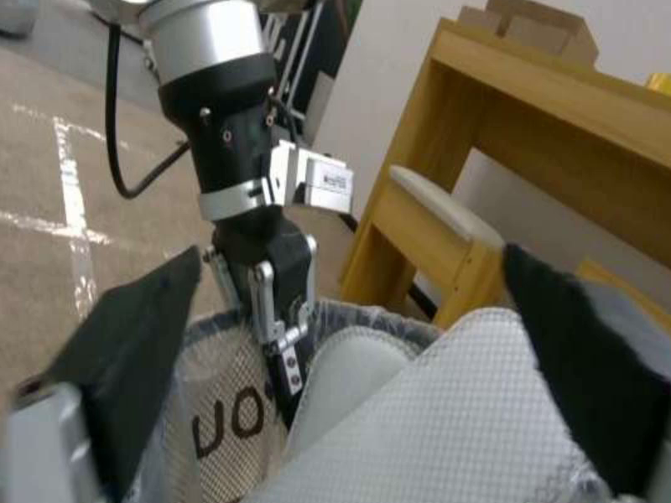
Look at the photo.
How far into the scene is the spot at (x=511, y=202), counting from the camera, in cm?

159 cm

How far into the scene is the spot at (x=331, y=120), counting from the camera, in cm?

245 cm

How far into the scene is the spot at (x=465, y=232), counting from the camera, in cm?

101 cm

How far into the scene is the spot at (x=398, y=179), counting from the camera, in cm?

122 cm

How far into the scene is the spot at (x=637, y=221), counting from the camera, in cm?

124 cm

